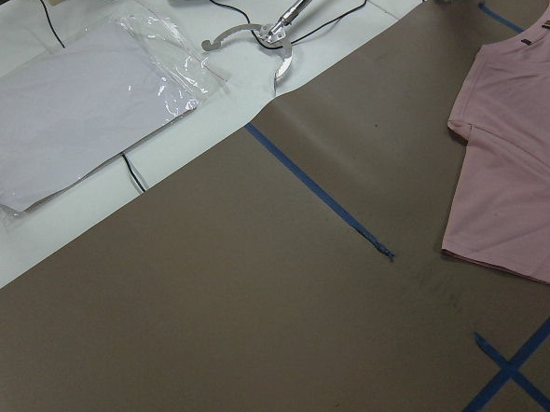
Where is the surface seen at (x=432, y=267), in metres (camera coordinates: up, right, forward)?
(-0.065, 0.166, 0.459)

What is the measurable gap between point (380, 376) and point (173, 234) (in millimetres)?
266

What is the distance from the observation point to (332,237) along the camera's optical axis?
0.482 meters

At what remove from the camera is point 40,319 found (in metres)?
0.454

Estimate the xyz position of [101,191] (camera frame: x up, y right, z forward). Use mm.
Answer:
(22, -264, 657)

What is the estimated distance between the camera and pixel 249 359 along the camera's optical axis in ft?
1.386

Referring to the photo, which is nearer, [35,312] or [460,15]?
[35,312]

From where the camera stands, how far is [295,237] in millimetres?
485

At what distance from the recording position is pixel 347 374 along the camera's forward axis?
1.346 ft

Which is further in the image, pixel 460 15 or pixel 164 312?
pixel 460 15

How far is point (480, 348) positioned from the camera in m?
0.415

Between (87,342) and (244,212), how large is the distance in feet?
0.709

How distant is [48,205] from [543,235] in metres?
0.657

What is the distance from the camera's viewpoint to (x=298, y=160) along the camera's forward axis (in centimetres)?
53.6

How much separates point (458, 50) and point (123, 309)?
553 mm

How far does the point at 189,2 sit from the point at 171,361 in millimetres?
724

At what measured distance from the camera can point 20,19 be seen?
872mm

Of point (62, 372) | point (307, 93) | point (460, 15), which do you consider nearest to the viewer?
point (62, 372)

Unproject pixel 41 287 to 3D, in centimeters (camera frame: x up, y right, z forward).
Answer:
(-9.0, -25.7, 47.2)

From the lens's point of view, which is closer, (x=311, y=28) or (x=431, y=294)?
(x=431, y=294)

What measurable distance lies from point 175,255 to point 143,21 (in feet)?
1.859

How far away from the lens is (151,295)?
1.510 feet

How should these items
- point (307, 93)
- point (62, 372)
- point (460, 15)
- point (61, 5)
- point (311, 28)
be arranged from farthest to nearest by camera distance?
point (61, 5) > point (311, 28) > point (460, 15) > point (307, 93) > point (62, 372)
